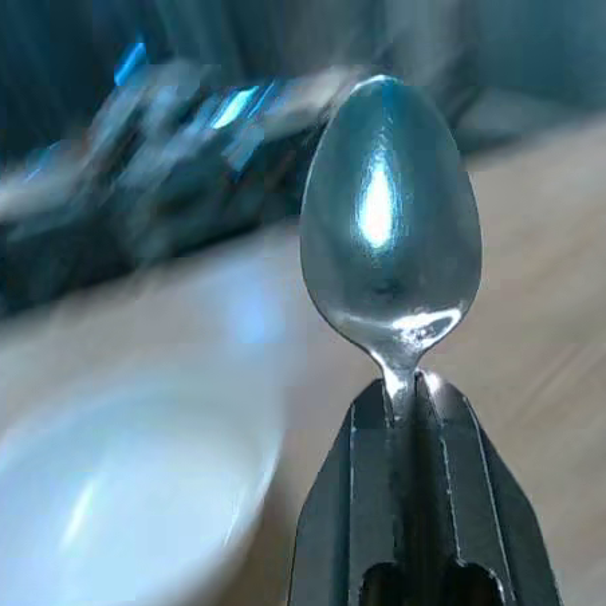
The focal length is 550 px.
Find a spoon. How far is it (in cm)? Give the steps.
Position in the image: (390, 235)
Edge pixels: (300, 252), (480, 252)
Size in the image = 480 - 300 = 180 px
Real size ≈ 4.1 cm
Distance = focal length × real size / size in the image = 550 × 4.1 / 180 = 12.5 cm
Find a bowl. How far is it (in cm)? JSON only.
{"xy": [103, 523], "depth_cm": 27.6}
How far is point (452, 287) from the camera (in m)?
0.119
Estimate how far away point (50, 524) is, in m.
0.267
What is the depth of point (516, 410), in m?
0.300
